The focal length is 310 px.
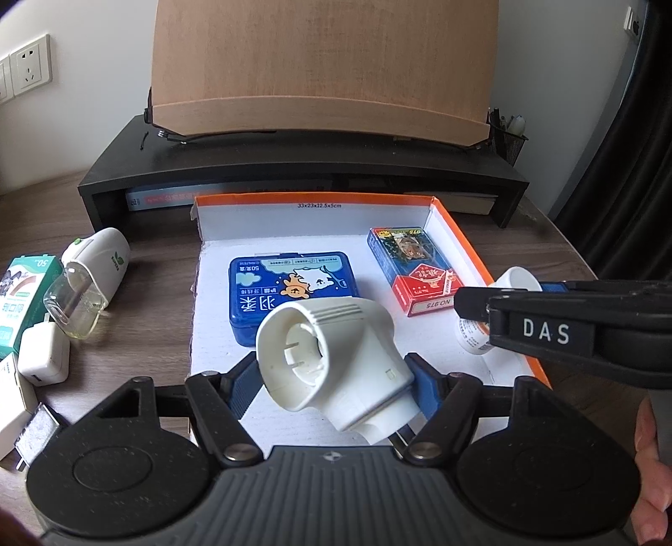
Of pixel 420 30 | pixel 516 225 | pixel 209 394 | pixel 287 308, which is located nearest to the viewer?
pixel 209 394

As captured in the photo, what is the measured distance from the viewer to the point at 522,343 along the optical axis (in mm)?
93

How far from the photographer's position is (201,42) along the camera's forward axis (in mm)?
212

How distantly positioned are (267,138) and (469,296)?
23.9cm

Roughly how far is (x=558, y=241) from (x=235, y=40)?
501mm

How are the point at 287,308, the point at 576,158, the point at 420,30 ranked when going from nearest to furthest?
the point at 287,308 → the point at 420,30 → the point at 576,158

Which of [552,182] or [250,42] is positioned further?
[552,182]

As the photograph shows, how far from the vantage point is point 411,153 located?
30.1 centimetres

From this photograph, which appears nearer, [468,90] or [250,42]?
[250,42]

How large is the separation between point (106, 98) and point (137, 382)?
17.91 inches

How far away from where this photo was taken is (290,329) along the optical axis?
12.4cm

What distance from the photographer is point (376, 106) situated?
0.283 meters

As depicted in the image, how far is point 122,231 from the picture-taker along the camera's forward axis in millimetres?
274

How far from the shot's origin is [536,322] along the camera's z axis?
8.5cm

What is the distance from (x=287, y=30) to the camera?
0.227m

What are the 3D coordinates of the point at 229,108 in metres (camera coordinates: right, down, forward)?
(-0.098, -0.168, 0.249)

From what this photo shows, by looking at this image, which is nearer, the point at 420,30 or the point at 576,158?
the point at 420,30

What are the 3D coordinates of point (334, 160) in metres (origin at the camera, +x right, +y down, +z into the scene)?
(0.001, -0.113, 0.264)

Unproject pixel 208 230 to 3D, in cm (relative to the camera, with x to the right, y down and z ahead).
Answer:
(-11.4, -5.1, 26.7)

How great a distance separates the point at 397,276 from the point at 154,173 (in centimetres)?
22.3

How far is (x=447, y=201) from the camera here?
1.156ft

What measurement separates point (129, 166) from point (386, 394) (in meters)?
0.277

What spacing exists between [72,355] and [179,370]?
0.099m
